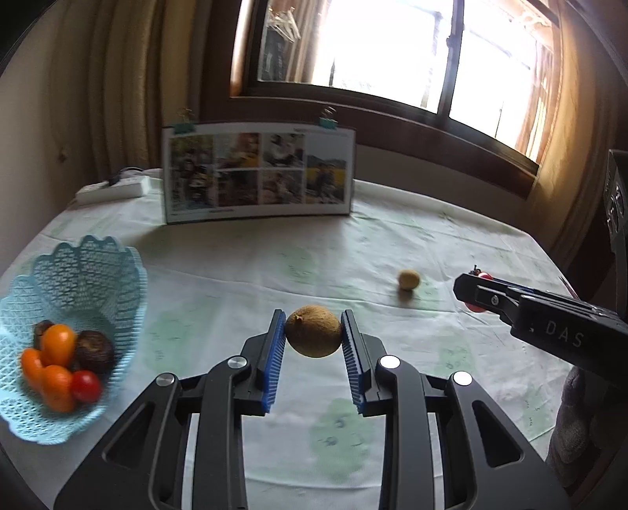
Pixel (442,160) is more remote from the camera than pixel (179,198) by 14 inches.
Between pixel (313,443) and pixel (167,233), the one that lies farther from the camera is pixel (167,233).
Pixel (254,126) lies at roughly 12 inches from the camera.
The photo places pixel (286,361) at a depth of 7 inches.
